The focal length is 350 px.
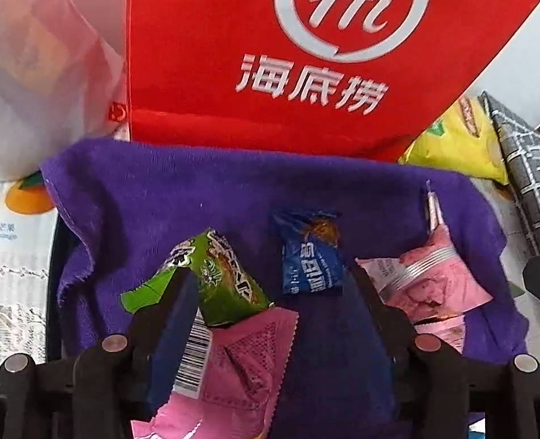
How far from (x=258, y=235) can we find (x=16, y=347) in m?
0.178

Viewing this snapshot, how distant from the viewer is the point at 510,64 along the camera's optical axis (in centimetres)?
35.8

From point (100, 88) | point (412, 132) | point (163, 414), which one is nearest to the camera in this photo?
point (163, 414)

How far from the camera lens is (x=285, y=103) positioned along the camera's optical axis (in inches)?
8.25

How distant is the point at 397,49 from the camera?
0.575ft

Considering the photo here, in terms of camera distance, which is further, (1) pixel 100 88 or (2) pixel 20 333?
(1) pixel 100 88

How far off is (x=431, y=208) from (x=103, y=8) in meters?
0.314

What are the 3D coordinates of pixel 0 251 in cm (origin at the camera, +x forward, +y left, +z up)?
(17.7, 17.5, -2.6)

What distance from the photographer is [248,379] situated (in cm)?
13.4

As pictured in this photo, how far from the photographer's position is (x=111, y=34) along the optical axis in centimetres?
24.4

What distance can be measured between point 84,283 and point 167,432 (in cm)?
10.0

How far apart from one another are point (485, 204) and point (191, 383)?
0.954 feet

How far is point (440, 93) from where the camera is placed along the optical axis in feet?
0.688

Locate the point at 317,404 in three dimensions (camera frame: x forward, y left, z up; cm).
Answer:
(19.4, -2.9, -11.6)

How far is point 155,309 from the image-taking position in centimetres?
9.5

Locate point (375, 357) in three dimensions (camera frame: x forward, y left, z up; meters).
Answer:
(0.083, -0.027, -0.037)

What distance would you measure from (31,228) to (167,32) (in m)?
0.153

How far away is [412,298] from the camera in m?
0.204

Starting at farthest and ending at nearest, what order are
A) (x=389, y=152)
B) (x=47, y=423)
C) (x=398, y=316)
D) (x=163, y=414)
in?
(x=389, y=152) → (x=163, y=414) → (x=398, y=316) → (x=47, y=423)

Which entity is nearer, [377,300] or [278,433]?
[377,300]

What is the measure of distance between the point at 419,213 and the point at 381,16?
0.179 metres

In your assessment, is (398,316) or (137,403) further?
(398,316)

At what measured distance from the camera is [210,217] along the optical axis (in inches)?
9.15
